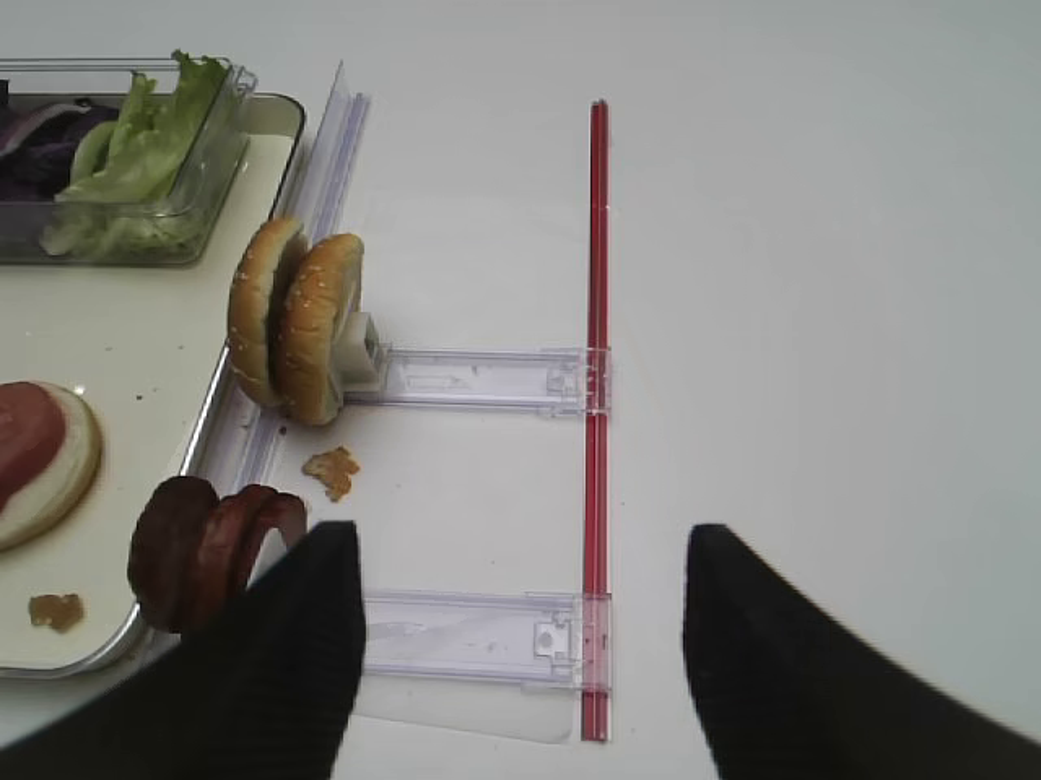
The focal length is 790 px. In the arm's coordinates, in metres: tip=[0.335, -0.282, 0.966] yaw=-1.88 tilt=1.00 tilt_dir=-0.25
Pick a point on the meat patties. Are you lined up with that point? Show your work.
Meat patties: pixel (204, 550)
Going straight down, the gripper lands: below the image
Gap right in the image ≈ -0.128 m
Gap up in the image ≈ 0.071 m
Image right, in the arm's axes = (cos(yaw), sin(yaw)) = (cos(-1.88), sin(-1.88)) = (-0.304, -0.953)
Image up, in the arm's axes = (-sin(yaw), cos(yaw)) = (0.953, -0.304)
Move = gap right * image right + gap up * image up = -0.128 * (-0.304, -0.953) + 0.071 * (0.953, -0.304) = (0.107, 0.100) m
Goal = tip + move = (0.335, -0.282) + (0.107, 0.100) = (0.442, -0.182) m
Length of the move = sqrt(0.107^2 + 0.100^2) = 0.146 m
Lined up (within 0.02 m)? 0.146 >= 0.02, so no
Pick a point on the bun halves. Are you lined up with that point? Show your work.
Bun halves: pixel (298, 322)
Going straight down, the gripper lands: below the image
Gap right in the image ≈ -0.106 m
Gap up in the image ≈ 0.169 m
Image right, in the arm's axes = (cos(yaw), sin(yaw)) = (cos(-1.88), sin(-1.88)) = (-0.304, -0.953)
Image up, in the arm's axes = (-sin(yaw), cos(yaw)) = (0.953, -0.304)
Move = gap right * image right + gap up * image up = -0.106 * (-0.304, -0.953) + 0.169 * (0.953, -0.304) = (0.193, 0.050) m
Goal = tip + move = (0.335, -0.282) + (0.193, 0.050) = (0.528, -0.232) m
Length of the move = sqrt(0.193^2 + 0.050^2) = 0.199 m
Lined up (within 0.02 m)? 0.199 >= 0.02, so no
